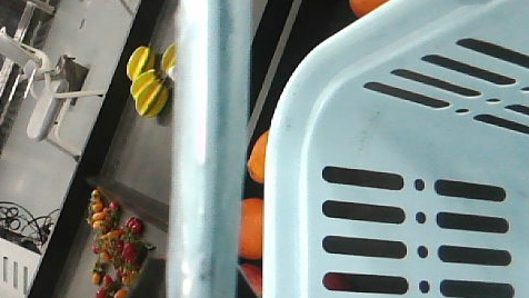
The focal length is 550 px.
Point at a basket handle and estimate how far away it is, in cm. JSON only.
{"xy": [208, 113], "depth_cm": 7.8}
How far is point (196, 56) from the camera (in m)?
0.08
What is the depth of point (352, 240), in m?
0.25
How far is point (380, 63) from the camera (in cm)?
22.1
